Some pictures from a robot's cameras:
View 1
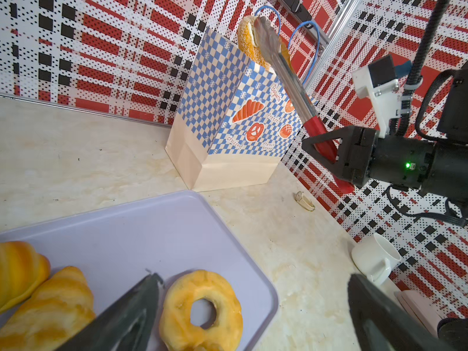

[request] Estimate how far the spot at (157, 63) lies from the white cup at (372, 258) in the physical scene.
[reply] 0.744 m.
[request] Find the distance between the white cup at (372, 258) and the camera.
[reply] 0.477 m.
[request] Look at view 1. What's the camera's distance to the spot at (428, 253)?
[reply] 0.531 m.
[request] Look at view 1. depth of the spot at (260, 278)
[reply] 0.349 m.
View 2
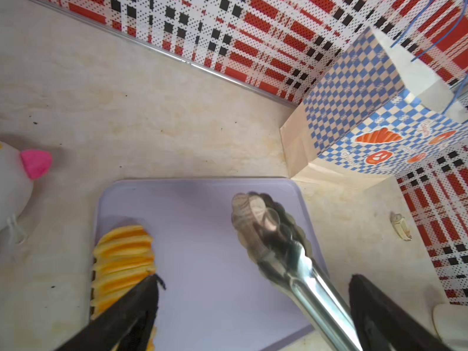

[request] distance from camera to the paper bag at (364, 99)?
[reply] 0.311 m.
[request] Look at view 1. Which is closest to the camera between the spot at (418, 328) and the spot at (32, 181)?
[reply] The spot at (418, 328).
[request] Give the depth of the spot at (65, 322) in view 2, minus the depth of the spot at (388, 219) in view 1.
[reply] -0.360 m.
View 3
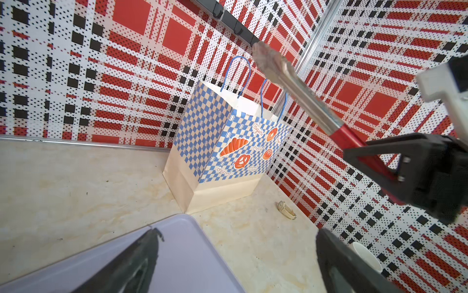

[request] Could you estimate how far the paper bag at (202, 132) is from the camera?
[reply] 0.373 m.
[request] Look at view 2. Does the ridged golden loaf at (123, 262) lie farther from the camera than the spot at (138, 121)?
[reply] No.
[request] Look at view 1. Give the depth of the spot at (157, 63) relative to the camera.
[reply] 0.552 m.
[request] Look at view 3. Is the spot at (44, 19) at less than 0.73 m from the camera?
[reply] Yes.
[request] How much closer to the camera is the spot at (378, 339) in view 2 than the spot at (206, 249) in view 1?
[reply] 0.276 m.
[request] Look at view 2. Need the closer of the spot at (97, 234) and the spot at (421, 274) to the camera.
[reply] The spot at (97, 234).
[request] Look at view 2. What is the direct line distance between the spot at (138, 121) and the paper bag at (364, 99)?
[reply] 0.407 m.
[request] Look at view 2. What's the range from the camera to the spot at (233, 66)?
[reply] 0.587 m.
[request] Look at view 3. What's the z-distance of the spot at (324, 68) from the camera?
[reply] 0.741 m.
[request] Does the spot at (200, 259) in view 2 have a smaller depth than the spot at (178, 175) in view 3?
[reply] Yes.
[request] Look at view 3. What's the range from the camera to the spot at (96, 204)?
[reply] 0.330 m.
